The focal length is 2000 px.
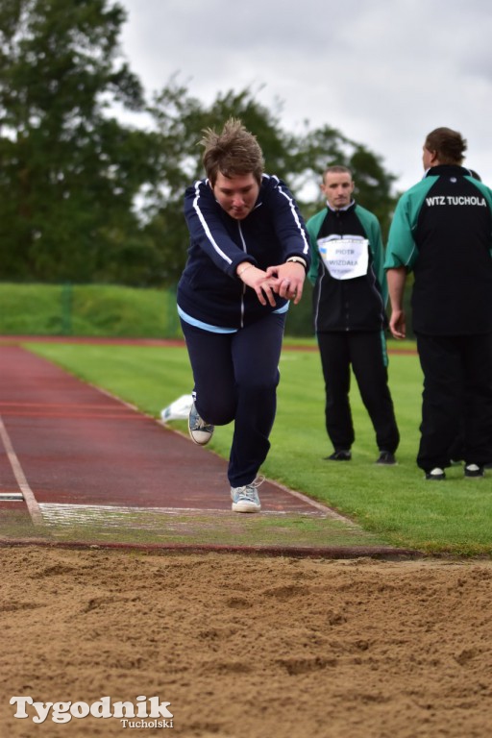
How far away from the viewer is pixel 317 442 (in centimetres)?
1780

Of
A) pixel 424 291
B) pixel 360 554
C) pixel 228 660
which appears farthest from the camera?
pixel 424 291

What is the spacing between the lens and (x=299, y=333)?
7229 cm

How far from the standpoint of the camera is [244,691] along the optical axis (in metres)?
5.59

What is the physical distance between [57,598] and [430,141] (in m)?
6.69

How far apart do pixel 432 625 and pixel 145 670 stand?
4.80ft

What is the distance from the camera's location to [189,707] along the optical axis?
5.35m

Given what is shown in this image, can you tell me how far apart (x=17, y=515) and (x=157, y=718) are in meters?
5.42

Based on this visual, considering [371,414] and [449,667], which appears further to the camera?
[371,414]

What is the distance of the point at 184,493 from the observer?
12.4 metres

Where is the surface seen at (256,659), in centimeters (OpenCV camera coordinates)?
(3, 89, 611)

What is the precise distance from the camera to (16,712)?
17.3ft

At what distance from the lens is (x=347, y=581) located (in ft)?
26.3

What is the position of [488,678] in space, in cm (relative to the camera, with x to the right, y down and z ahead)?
(72, 92, 595)

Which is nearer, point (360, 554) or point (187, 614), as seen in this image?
point (187, 614)

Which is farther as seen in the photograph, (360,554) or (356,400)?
(356,400)

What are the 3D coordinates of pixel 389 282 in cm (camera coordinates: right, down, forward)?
(95, -57, 1325)

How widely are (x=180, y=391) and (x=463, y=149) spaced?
1506 centimetres

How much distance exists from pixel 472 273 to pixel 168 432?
630cm

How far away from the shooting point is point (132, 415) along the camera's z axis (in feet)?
72.0

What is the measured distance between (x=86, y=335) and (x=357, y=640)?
212 feet

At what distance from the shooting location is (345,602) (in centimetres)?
747

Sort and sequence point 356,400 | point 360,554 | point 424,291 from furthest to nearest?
point 356,400 > point 424,291 > point 360,554
